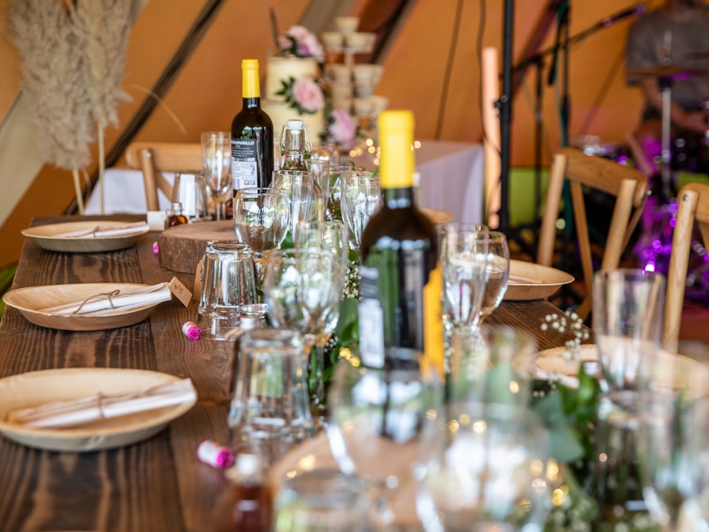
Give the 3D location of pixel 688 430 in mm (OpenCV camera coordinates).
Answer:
(227, 112, 597)

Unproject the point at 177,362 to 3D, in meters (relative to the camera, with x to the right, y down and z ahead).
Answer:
(-0.22, 0.12, 1.08)

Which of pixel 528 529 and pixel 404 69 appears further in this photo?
pixel 404 69

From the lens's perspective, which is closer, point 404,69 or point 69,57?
point 69,57

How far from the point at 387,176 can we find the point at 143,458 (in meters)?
0.34

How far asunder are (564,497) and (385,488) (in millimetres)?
148

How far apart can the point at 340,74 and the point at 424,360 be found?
8.75 feet

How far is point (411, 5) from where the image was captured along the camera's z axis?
15.7 ft

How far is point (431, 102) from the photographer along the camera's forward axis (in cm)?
549

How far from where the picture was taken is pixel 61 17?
296 cm

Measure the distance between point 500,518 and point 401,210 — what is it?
0.32 metres

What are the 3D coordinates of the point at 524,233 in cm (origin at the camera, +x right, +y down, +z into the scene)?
(107, -21, 551)

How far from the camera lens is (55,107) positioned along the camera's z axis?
9.90ft

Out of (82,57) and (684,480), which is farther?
(82,57)

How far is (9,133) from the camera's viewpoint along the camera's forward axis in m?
3.14

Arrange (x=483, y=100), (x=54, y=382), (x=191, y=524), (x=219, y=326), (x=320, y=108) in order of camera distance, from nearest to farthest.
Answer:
(x=191, y=524) → (x=54, y=382) → (x=219, y=326) → (x=320, y=108) → (x=483, y=100)

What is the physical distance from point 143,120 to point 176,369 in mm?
2715

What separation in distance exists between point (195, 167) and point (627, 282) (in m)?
1.93

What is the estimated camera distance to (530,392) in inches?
33.2

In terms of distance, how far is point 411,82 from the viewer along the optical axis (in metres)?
5.31

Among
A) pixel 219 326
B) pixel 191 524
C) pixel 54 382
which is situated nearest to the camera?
pixel 191 524

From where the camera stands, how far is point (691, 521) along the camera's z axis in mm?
607

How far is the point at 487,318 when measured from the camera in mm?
1307
